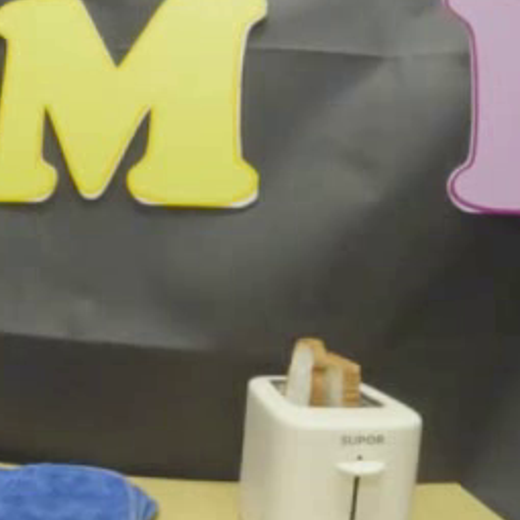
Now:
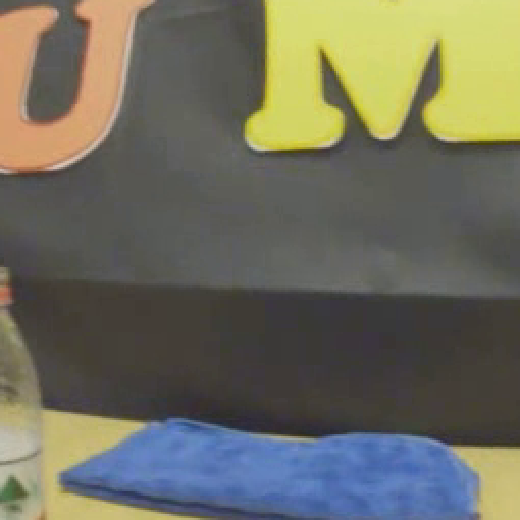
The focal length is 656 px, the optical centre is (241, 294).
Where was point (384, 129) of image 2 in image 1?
[90, 189]
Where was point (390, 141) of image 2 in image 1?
[95, 200]
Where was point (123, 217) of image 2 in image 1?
out of view
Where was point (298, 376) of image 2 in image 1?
out of view
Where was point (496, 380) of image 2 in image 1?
[175, 420]
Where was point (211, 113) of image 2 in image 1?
out of view
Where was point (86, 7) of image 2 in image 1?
out of view
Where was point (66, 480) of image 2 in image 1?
out of view
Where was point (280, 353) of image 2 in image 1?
out of view
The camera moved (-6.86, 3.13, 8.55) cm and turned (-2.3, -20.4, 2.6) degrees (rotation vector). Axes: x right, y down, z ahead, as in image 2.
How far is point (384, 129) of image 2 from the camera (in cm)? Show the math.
Match in image 1: (90, 189)
Lens distortion: too large to triangulate
Estimated depth: about 66.5 cm
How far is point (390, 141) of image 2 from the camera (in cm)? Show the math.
Match in image 1: (95, 200)
Lens distortion: too large to triangulate
Estimated depth: about 66.2 cm
